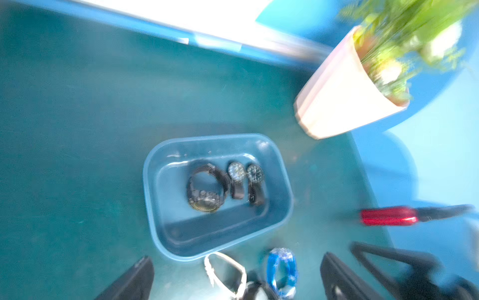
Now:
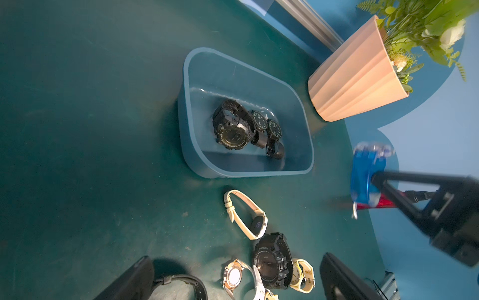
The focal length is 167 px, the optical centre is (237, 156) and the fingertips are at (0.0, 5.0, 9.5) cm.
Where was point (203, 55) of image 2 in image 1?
[163, 148]
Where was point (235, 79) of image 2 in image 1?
[202, 147]
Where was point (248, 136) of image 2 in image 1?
[221, 197]
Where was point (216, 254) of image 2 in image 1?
out of view
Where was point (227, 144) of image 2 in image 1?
[202, 209]
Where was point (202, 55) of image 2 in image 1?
[162, 149]
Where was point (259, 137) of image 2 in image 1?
[236, 191]
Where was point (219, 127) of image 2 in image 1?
[189, 201]
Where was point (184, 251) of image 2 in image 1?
out of view
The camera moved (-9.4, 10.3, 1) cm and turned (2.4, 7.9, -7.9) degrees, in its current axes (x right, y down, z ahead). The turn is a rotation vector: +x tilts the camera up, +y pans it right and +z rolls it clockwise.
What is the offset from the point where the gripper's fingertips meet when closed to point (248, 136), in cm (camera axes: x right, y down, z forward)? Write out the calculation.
Same point in image 1: (221, 197)
Lens distortion: small
Corrected for the turn = (221, 197) rotated by (-2.4, -7.9, 7.9) degrees = (191, 201)
Parallax in y = 201 - 136 = 65 px
Pixels from centre = 201 - 156 = 45 px
Depth = (focal length * move down - pixels from centre * move ahead) / parallax = (167 * 10.3 - 45 * 1) / 65 = (1720.1 - 45) / 65 = 1675.1 / 65 = 25.8 cm
Right of the camera ~ 1.7 cm
Down from the camera ~ -2.9 cm
Offset = (right, down, depth) - fingertips = (1.7, -2.9, 25.8) - (0.0, 5.0, 9.5) = (1.7, -7.9, 16.3) cm
Is that point where the fingertips would close? no
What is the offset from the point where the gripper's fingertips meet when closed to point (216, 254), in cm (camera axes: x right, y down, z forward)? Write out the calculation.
Same point in image 1: out of view, so can't triangulate
Depth by eye ~ 22.8 cm
Right of the camera ~ -2.7 cm
Down from the camera ~ 12.4 cm
Offset = (right, down, depth) - fingertips = (-2.7, 12.4, 22.8) - (0.0, 5.0, 9.5) = (-2.7, 7.4, 13.3) cm
Is that point where the fingertips would close? no
